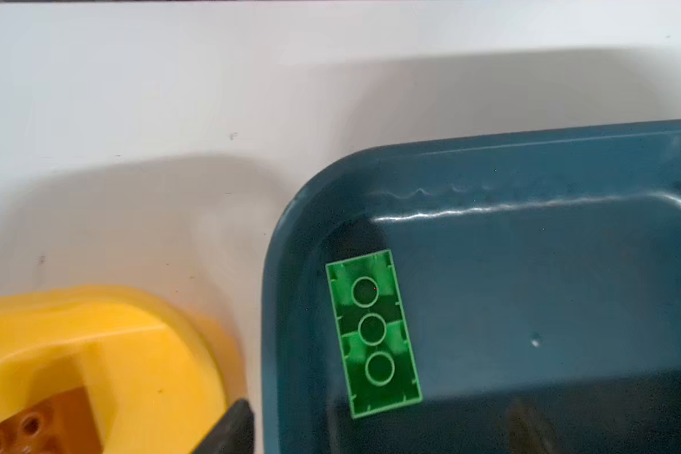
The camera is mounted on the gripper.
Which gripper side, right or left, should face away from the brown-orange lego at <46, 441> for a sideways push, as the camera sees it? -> right
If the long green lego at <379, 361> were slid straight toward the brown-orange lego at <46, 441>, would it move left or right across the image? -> left
